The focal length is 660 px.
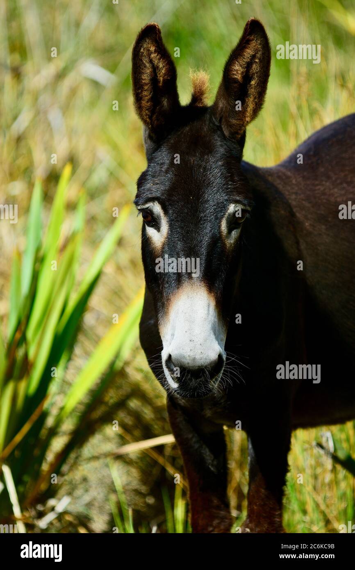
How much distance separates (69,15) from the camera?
8.34 meters

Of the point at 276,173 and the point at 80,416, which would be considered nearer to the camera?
the point at 276,173

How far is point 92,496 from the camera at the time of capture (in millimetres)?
5121

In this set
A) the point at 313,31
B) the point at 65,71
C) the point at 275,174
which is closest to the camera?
the point at 275,174

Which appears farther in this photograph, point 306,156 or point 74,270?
point 74,270

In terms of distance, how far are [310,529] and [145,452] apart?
1530 mm

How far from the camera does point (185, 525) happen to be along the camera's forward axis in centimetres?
469

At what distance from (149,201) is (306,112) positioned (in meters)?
2.98

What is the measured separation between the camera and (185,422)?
3.29 m

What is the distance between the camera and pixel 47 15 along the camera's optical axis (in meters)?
8.38

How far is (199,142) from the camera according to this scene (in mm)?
2760

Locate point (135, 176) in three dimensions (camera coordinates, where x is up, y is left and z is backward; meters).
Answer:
(1.02, 0.39, -6.16)

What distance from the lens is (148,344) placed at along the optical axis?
3195 millimetres

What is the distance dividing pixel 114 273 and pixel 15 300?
152 cm

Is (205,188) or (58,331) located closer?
(205,188)

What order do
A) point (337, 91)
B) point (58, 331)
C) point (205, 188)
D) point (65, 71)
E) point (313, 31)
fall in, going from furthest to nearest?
point (65, 71), point (313, 31), point (337, 91), point (58, 331), point (205, 188)

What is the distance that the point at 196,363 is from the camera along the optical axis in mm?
2279

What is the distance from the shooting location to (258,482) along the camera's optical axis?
3094mm

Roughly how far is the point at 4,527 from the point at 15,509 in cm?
24

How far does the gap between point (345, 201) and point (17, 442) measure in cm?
248

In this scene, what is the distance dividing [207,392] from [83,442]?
7.49ft

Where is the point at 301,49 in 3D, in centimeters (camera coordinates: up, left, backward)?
(206, -108, -575)

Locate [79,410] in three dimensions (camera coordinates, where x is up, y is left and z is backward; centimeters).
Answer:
(-96, 75, -505)
